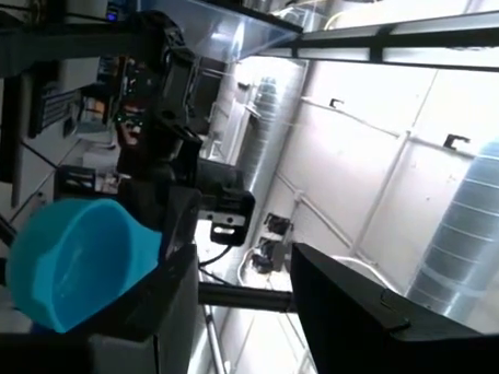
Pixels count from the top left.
How far ahead along the tool axis is the blue cup from the TCP? Use a full sentence.
Answer: The forward distance from the fingertips along the tool axis to the blue cup is 59mm.
The blue cup, left or right of the fingertips, and how much? Use a full sentence.
Answer: Relative to the jaws, the side-to-side position of the blue cup is 71mm left.
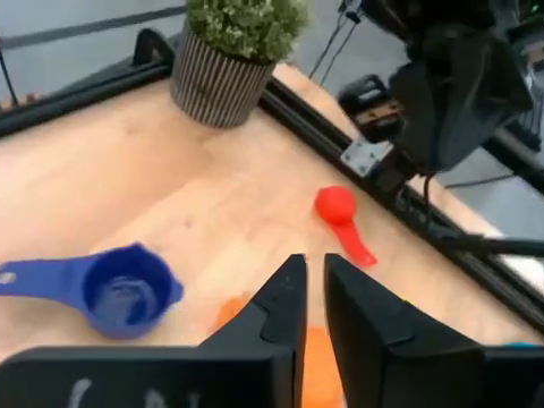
How far ahead along the tool axis is the blue cup at pixel <116, 283> from the TCP? Use a full sentence.
Answer: The forward distance from the fingertips along the tool axis to the blue cup at pixel <116, 283> is 196mm.
The blue cup at pixel <116, 283>, left or right of the fingertips, and how much? Use a full sentence.
Answer: Relative to the jaws, the side-to-side position of the blue cup at pixel <116, 283> is 164mm left.
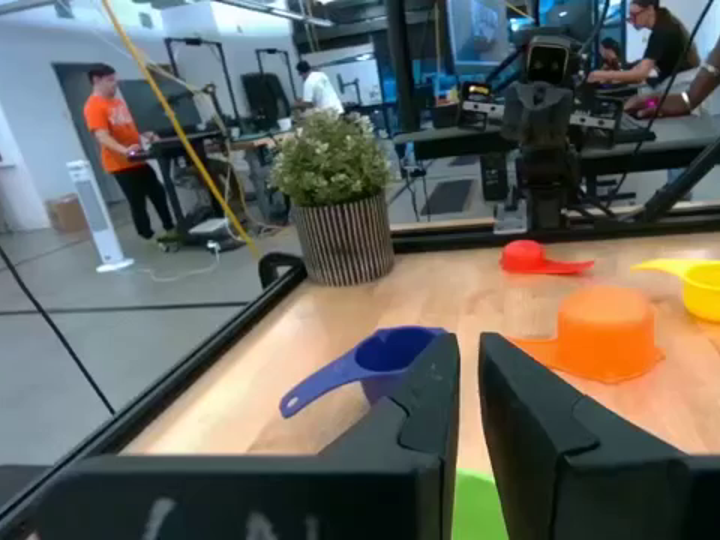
How far ahead along the tool axis is the orange cup at pixel <603, 351> from the TCP? Use a full sentence.
Answer: The forward distance from the fingertips along the tool axis to the orange cup at pixel <603, 351> is 251mm.
The orange cup at pixel <603, 351>, left or right of the fingertips, and how much? Use a full sentence.
Answer: Relative to the jaws, the side-to-side position of the orange cup at pixel <603, 351> is 130mm right.
